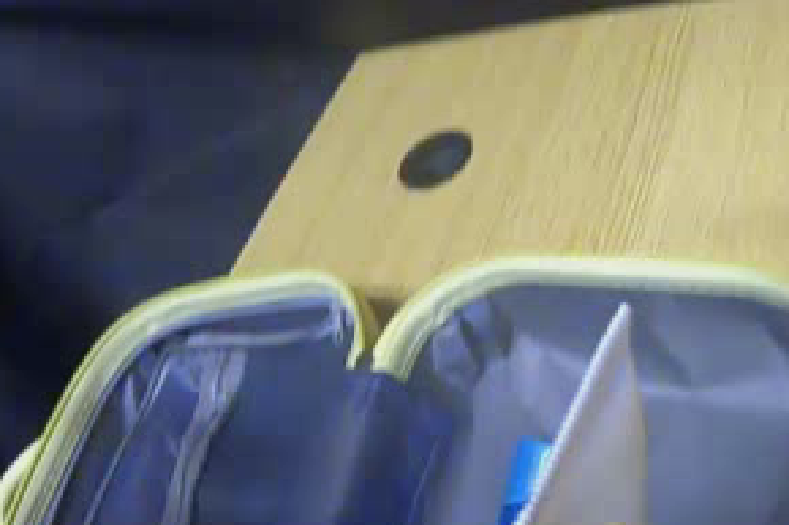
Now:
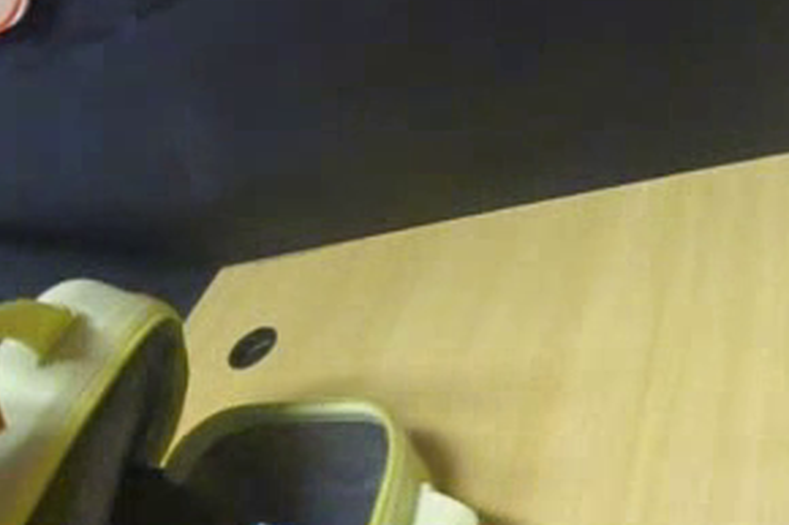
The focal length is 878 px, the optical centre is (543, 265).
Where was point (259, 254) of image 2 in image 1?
[432, 32]
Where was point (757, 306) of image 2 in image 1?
out of view
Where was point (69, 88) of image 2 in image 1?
out of view
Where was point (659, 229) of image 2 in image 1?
out of view
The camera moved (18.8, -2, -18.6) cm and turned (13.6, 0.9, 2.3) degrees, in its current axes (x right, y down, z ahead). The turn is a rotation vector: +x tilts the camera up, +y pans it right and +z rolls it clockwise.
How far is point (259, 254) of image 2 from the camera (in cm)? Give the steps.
In image 1: (432, 32)
Lens distortion: too large to triangulate
Depth by eye ≈ 82.9 cm
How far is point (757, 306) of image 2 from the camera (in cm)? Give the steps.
In image 1: out of view, so can't triangulate
Depth by eye ≈ 55.8 cm
